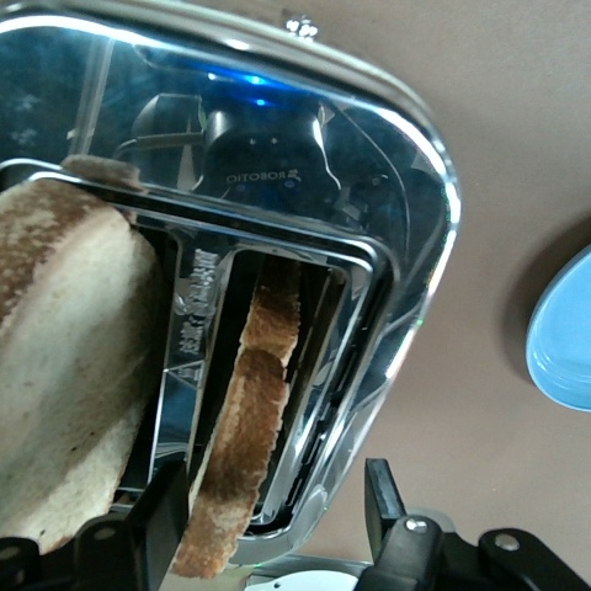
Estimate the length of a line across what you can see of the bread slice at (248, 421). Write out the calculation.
Actual size ≈ 1.8 cm
Opposite edges: (221, 413), (277, 431)
Apparent size = √((277 - 221)² + (431 - 413)²) = 59 px
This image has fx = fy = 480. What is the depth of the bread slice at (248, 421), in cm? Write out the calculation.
Depth = focal length · actual size / apparent size = 480 · 1.8 / 59 = 14.6 cm
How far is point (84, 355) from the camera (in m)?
0.123
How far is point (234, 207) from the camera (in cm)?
13.2
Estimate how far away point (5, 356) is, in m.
0.091
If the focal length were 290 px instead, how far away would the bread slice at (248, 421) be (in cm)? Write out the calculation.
Depth = focal length · actual size / apparent size = 290 · 1.8 / 59 = 8.8 cm
